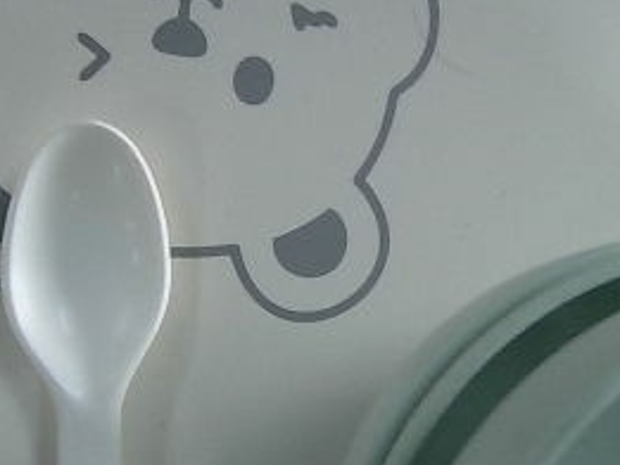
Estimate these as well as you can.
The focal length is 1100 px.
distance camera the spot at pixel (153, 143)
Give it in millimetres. approx. 234 mm
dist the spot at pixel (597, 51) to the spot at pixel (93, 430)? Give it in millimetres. approx. 141 mm
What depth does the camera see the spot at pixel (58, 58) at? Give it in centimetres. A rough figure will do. approx. 23 cm
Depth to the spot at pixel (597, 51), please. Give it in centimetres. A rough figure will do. approx. 26 cm
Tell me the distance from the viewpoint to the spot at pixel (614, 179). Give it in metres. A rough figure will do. approx. 0.26 m
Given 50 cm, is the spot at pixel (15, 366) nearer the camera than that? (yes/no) yes
